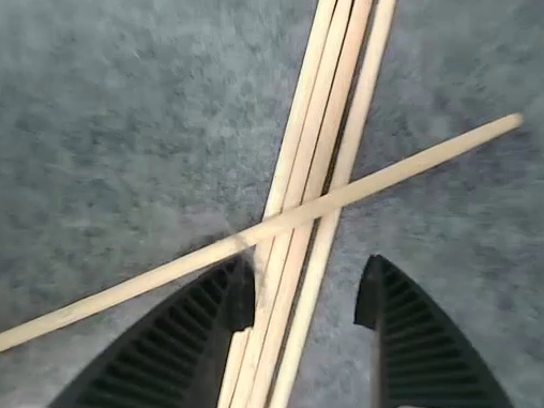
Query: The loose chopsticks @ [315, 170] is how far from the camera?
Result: 17.6 centimetres.
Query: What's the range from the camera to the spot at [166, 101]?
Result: 17.7 centimetres.
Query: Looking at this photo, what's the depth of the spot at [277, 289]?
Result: 17.9 centimetres.
